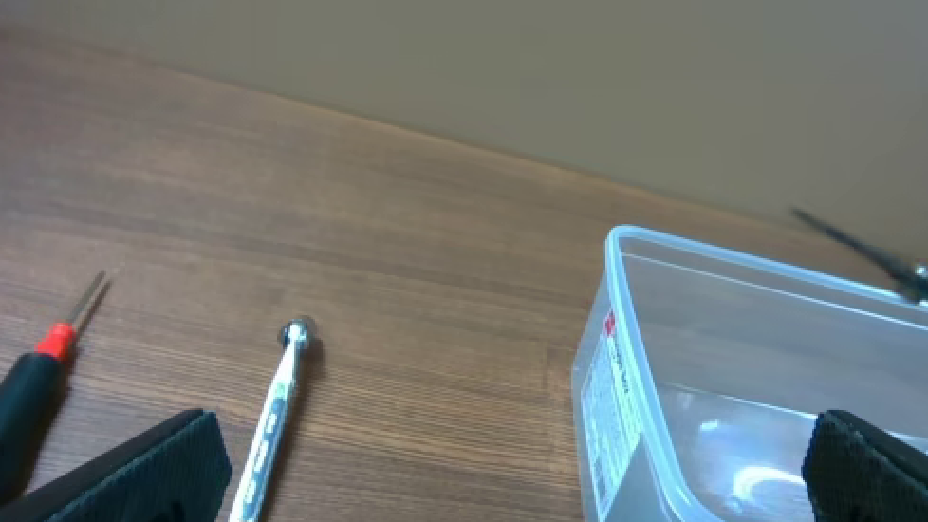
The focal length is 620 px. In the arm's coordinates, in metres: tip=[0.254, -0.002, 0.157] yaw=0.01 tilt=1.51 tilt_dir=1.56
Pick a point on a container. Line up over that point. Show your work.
Container: pixel (737, 342)
Going straight down, the gripper lands: below the image
Offset right in the image: about 0.174 m
Offset up in the image: about 0.221 m
Image right, in the arm's axes = (cos(yaw), sin(yaw)) = (cos(0.01), sin(0.01)) = (1.000, 0.010)
Image up, in the arm's axes = (-sin(yaw), cos(yaw)) = (-0.010, 1.000)
Move = offset right * image right + offset up * image up = 0.174 * (1.000, 0.010) + 0.221 * (-0.010, 1.000) = (0.172, 0.223) m
New position = tip + move = (0.254, -0.002) + (0.172, 0.223) = (0.426, 0.221) m
Length of the move = sqrt(0.172^2 + 0.223^2) = 0.282 m
Lined up before the move (within 0.02 m)? 0.282 >= 0.02, so no
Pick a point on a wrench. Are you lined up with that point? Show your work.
Wrench: pixel (298, 331)
Going straight down, the gripper lands: below the image
Offset right in the image: about -0.072 m
Offset up in the image: about 0.178 m
Image right, in the arm's axes = (cos(yaw), sin(yaw)) = (cos(0.01), sin(0.01)) = (1.000, 0.010)
Image up, in the arm's axes = (-sin(yaw), cos(yaw)) = (-0.010, 1.000)
Move = offset right * image right + offset up * image up = -0.072 * (1.000, 0.010) + 0.178 * (-0.010, 1.000) = (-0.074, 0.177) m
New position = tip + move = (0.254, -0.002) + (-0.074, 0.177) = (0.180, 0.175) m
Length of the move = sqrt((-0.074)^2 + 0.177^2) = 0.192 m
Lined up (within 0.02 m)? 0.192 >= 0.02, so no
